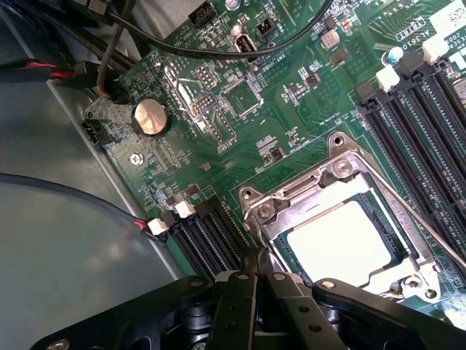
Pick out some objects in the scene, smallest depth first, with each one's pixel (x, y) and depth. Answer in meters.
black cable: [194, 53]; 0.126 m
black cable: [43, 74]; 0.127 m
black RAM slot: [457, 122]; 0.129 m
black RAM slot: [421, 106]; 0.132 m
black RAM slot: [407, 130]; 0.135 m
black RAM slot: [381, 132]; 0.138 m
black cable: [102, 71]; 0.138 m
green motherboard: [260, 124]; 0.154 m
black cable: [137, 220]; 0.167 m
black cable: [121, 63]; 0.174 m
black RAM slot: [200, 267]; 0.175 m

